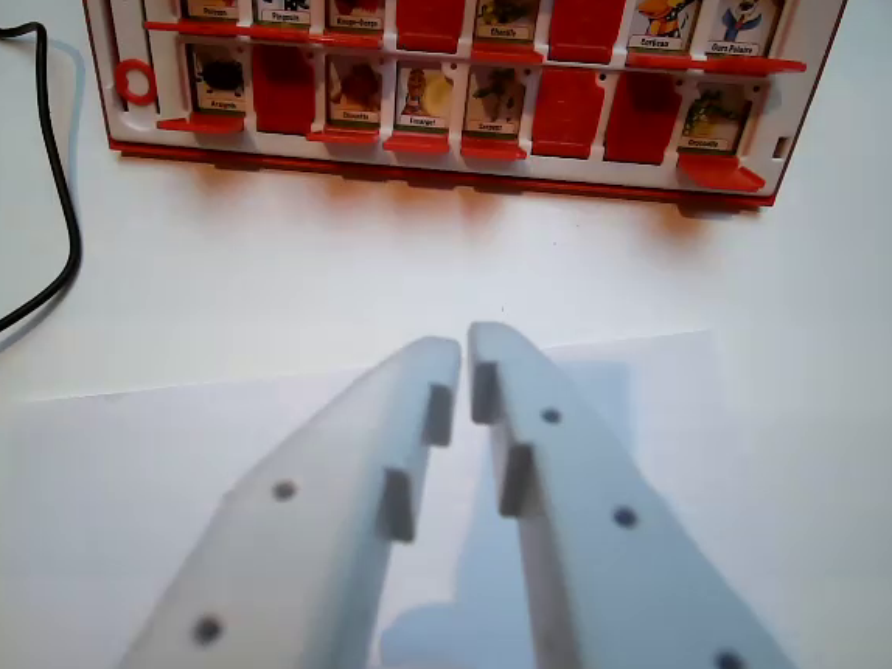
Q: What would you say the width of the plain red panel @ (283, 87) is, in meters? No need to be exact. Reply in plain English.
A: A grasp on the plain red panel @ (283, 87) requires a jaw opening of about 0.03 meters.
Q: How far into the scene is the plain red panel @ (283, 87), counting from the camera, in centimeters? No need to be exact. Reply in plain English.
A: From where the picture was taken, the plain red panel @ (283, 87) is about 24 centimeters away.
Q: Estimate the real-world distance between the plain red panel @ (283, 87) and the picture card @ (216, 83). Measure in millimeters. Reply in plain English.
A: A straight line from the plain red panel @ (283, 87) to the picture card @ (216, 83) would be 30 millimeters long.
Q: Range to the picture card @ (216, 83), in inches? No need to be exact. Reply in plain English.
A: From the lens, the picture card @ (216, 83) is about 9 inches away.
